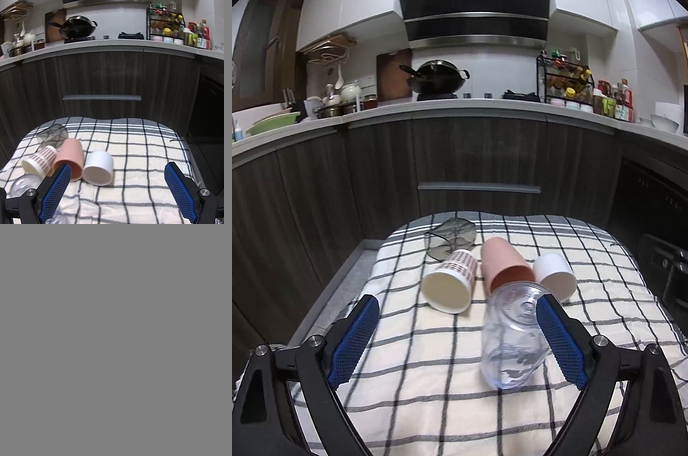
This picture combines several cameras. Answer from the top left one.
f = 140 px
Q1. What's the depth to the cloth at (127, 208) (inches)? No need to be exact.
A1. Its depth is about 10 in.

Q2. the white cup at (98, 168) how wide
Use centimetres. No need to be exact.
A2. My estimate is 6 cm.

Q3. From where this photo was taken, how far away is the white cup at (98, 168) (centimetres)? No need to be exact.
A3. Maybe 28 cm.

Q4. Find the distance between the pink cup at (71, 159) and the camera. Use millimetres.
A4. 288 mm from the camera.

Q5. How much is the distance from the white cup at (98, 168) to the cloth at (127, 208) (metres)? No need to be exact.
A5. Roughly 0.11 m.

